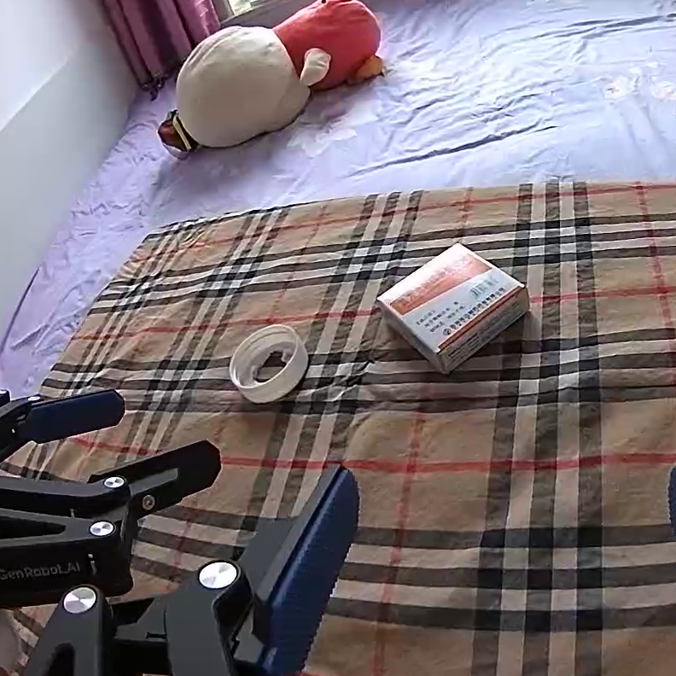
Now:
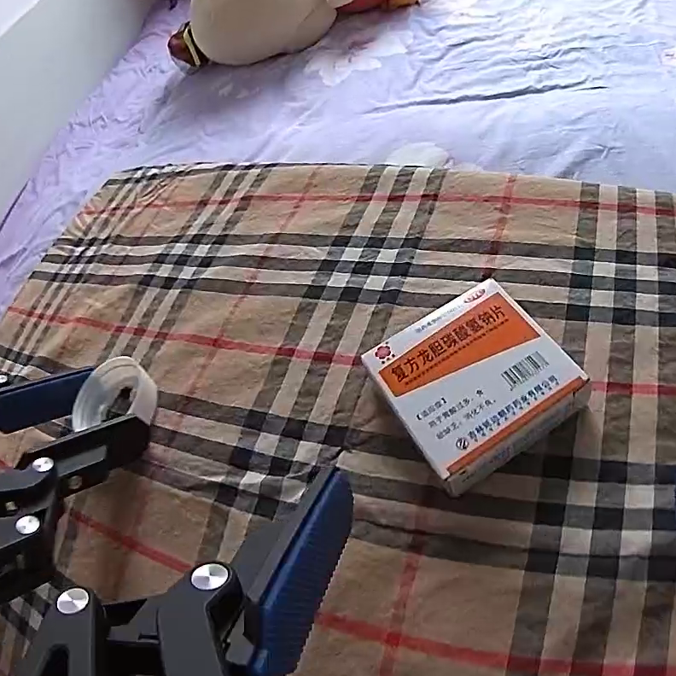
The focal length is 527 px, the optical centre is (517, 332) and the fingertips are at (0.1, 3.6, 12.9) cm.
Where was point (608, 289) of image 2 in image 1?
[541, 245]
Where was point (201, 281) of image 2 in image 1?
[248, 286]
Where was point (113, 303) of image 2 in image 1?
[176, 313]
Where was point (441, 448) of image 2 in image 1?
[434, 337]
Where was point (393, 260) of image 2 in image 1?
[391, 251]
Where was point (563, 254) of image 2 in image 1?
[508, 229]
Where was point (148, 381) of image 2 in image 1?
[219, 349]
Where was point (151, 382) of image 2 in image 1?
[221, 351]
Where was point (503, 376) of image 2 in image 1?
[471, 292]
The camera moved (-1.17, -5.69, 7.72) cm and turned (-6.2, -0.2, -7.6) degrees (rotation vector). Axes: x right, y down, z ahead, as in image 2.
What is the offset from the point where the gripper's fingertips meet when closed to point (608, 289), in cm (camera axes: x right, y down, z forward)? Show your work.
Same point in image 1: (541, 245)
Lens distortion: small
Without the rotation = (541, 245) rotated by (6.2, 0.2, 7.6) degrees = (559, 189)
Parallax in y = 189 - 289 = -100 px
Pixels from centre = 189 - 332 = -143 px
Depth = (focal length * move down - pixels from centre * move ahead) / parallax = (527 * (-5.69) - (-143) * 7.72) / (-100) = (-2998.63 - (-1103.96)) / (-100) = -1894.67 / (-100) = 18.9 cm
Right of the camera = (x - centre x) * depth / focal length = (608 - 517) * 18.9 / 527 = 3.3 cm
Down from the camera = (y - centre y) * depth / focal length = (289 - 332) * 18.9 / 527 = -1.5 cm
From the fingertips = (right, down, depth) - fingertips = (3.3, -1.5, 18.9) - (0.1, 3.6, 12.9) = (3.2, -5.1, 6.0) cm
Would closing now pinch that exact spot? no
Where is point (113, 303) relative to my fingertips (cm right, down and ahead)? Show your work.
Same point in image 1: (176, 313)
Lens distortion: too large to triangulate
Estimated depth ≈ 20.3 cm
Right of the camera ≈ -19.9 cm
Down from the camera ≈ -1.4 cm
From the fingertips = (right, down, depth) - fingertips = (-19.9, -1.4, 20.3) - (0.1, 3.6, 12.9) = (-20.0, -5.0, 7.4) cm
Would closing now pinch that exact spot? no
